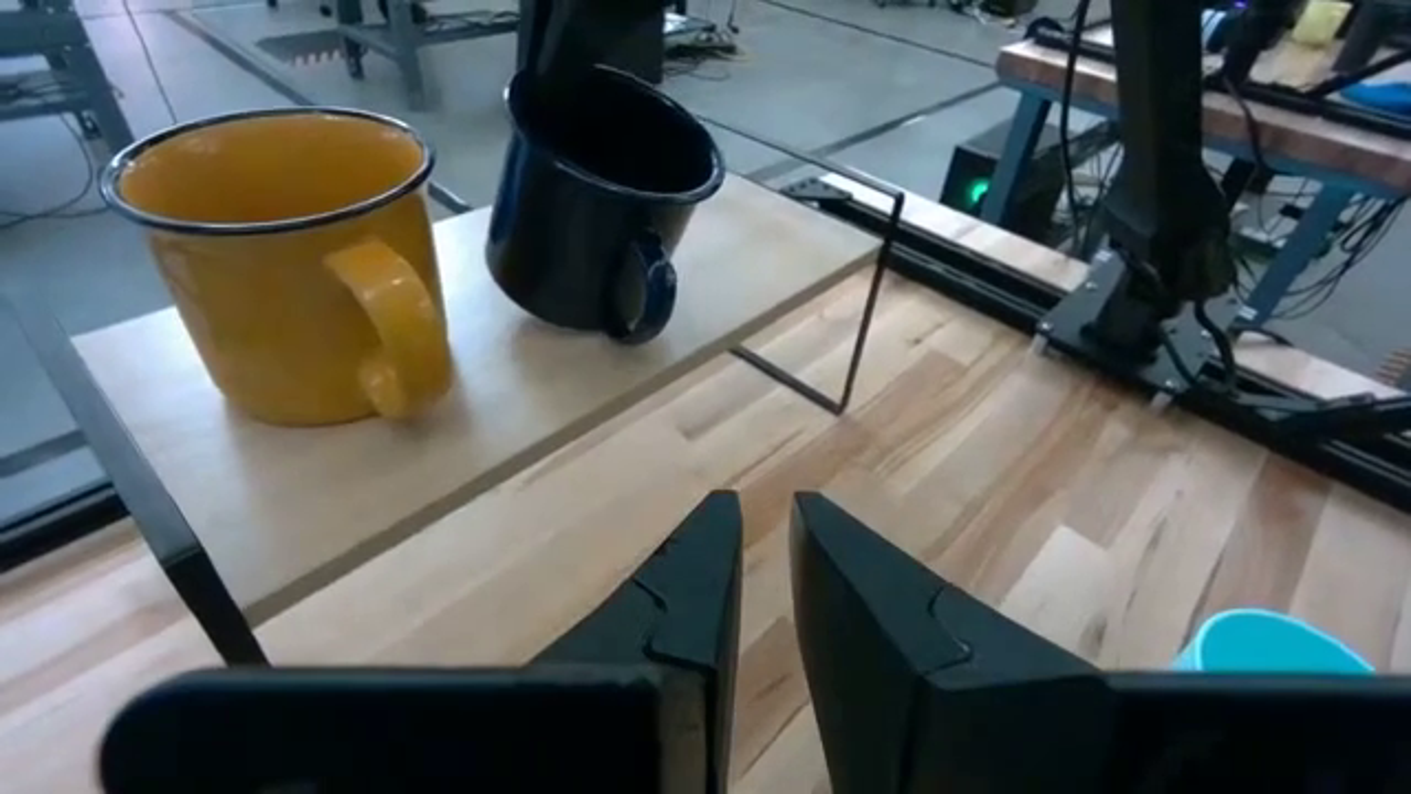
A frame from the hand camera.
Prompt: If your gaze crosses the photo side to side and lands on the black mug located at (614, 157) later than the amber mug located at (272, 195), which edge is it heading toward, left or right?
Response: right

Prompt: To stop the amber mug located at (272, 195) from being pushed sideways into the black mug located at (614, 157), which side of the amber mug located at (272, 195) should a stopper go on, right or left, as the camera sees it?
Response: right

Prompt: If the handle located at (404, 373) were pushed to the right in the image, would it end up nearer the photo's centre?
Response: yes

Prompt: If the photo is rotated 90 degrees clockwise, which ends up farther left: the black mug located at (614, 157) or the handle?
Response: the handle

